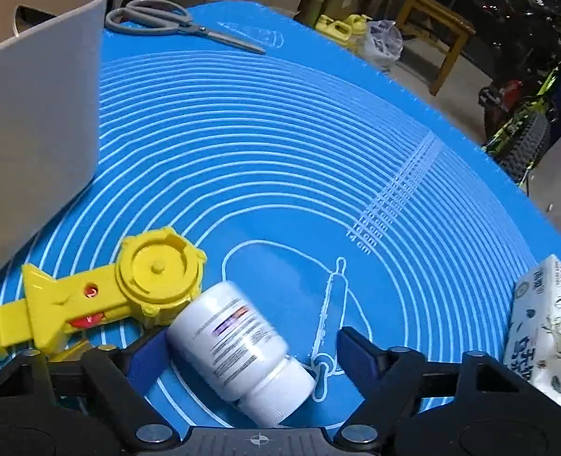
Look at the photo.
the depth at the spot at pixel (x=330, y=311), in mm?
200
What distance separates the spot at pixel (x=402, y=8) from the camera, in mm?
1378
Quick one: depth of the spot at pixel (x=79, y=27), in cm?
10.6
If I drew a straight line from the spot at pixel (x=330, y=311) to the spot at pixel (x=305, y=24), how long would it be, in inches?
46.8
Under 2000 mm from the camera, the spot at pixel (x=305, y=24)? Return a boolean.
True
